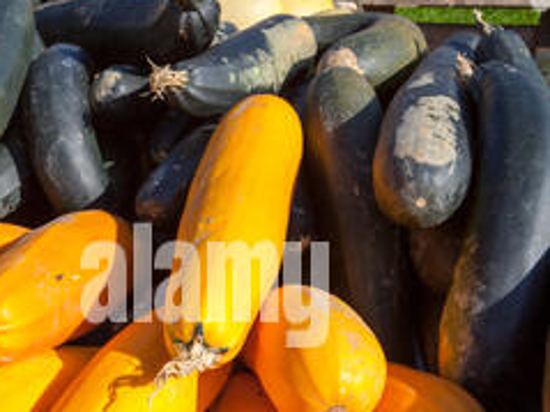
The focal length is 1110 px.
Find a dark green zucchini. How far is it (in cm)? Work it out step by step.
Location: (355, 206)
Edge pixels: (325, 70), (392, 360)
Size in the image = √((392 − 325)² + (360 − 70)²) = 298 px
True size ≈ 29.1 cm
Depth = focal length × true size / size in the image = 1110 × 29.1 / 298 = 108.4 cm
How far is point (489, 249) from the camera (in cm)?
95.3
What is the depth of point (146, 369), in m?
0.90
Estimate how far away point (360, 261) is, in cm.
106.8
